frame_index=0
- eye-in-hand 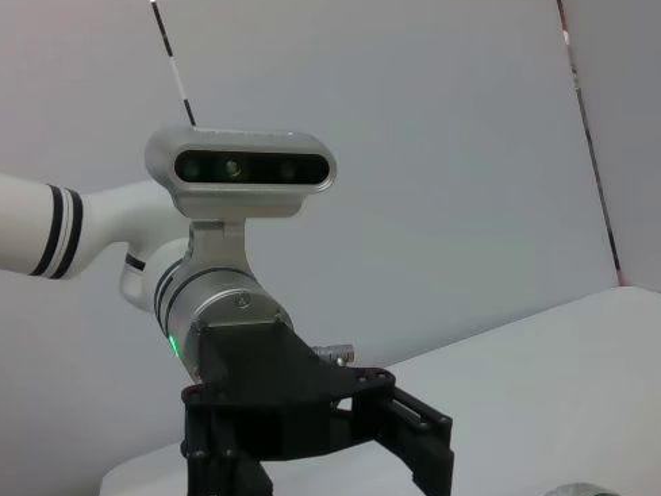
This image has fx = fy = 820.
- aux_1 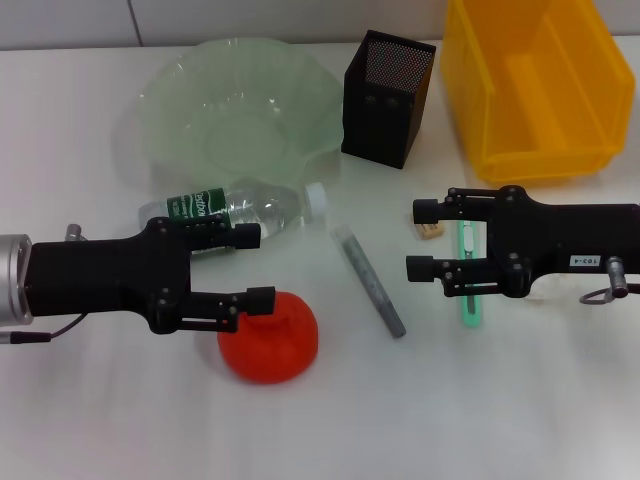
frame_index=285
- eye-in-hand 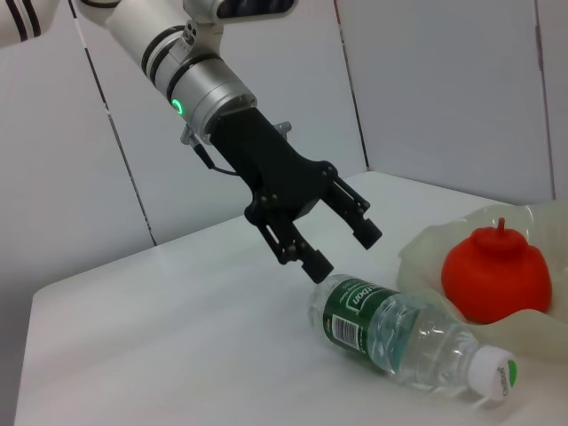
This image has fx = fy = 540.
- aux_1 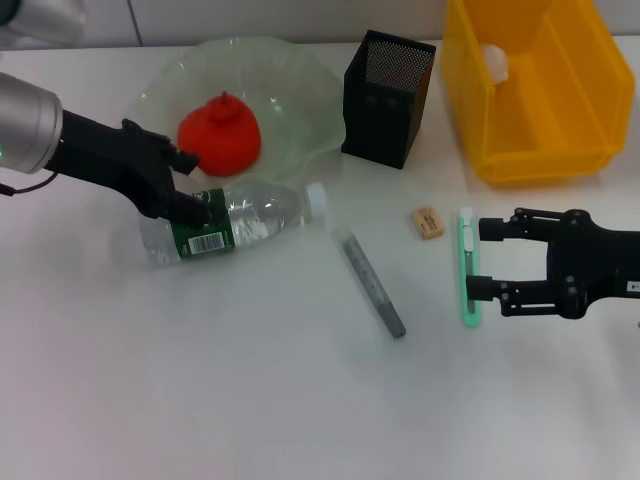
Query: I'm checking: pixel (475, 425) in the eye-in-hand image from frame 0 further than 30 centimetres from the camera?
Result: Yes.
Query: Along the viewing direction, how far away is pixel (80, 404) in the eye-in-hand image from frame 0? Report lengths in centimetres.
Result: 85.4 centimetres.
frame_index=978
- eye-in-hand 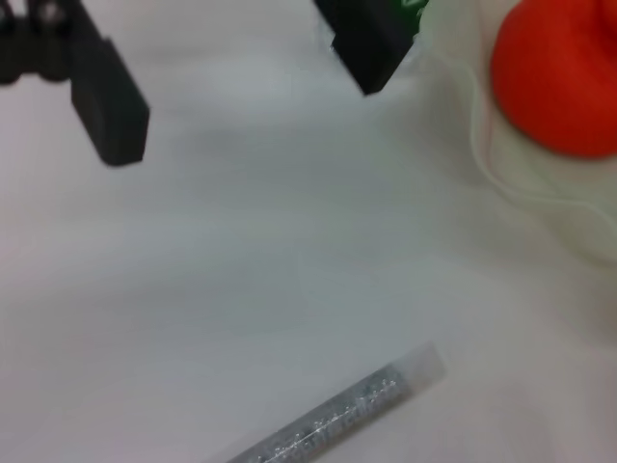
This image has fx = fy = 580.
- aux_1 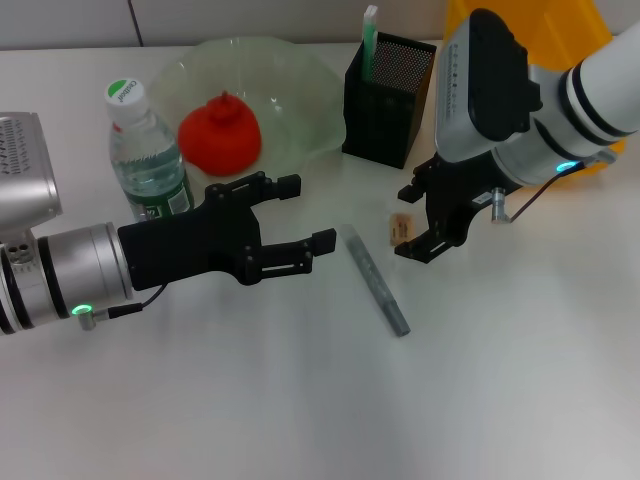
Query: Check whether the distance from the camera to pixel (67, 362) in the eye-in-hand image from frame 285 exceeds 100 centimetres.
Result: No.
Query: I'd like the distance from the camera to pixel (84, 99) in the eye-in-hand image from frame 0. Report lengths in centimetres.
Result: 80.8 centimetres.
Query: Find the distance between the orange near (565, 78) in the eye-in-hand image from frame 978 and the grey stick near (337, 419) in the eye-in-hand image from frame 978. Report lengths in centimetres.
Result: 18.1 centimetres.
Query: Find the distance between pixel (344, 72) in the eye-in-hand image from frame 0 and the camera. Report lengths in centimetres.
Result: 84.0 centimetres.
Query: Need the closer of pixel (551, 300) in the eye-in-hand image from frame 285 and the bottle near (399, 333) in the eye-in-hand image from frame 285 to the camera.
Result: The bottle near (399, 333) in the eye-in-hand image from frame 285.
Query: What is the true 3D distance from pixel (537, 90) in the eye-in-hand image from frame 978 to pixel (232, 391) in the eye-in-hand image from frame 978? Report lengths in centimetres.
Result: 19.2 centimetres.
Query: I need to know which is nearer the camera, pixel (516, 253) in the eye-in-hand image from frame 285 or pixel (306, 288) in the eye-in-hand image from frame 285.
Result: Pixel (516, 253) in the eye-in-hand image from frame 285.
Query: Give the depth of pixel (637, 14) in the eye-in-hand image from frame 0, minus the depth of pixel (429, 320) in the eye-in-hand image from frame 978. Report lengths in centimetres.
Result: 50.5 centimetres.
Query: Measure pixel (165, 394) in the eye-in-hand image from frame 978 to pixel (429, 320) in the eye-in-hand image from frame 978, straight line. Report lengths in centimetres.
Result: 10.8 centimetres.
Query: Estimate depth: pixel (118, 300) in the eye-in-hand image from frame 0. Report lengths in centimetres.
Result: 84.5 centimetres.
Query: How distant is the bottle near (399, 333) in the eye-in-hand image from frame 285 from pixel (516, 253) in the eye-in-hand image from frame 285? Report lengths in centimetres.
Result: 13.0 centimetres.
